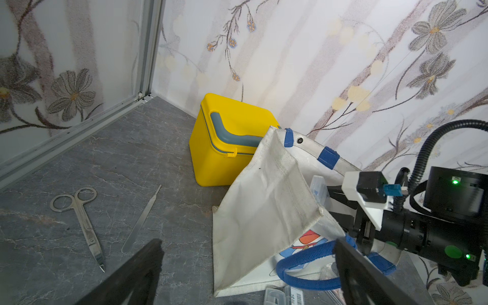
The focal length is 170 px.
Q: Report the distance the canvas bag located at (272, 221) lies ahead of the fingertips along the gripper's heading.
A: Approx. 4.0 inches.
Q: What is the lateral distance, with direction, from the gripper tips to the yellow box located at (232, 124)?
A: Left by 1.2 inches.
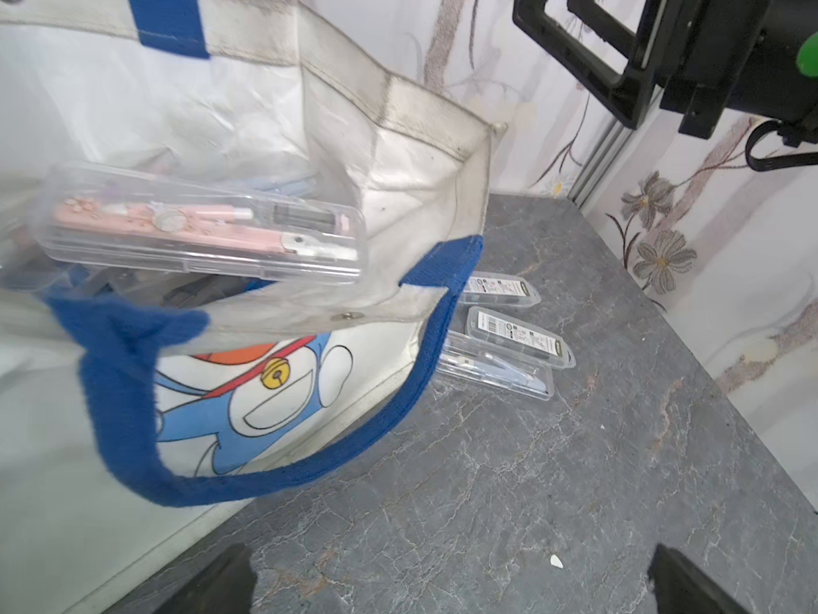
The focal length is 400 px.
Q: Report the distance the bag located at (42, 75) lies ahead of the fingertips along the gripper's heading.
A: Approx. 7.6 inches.
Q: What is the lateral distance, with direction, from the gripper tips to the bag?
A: Left by 8.9 inches.
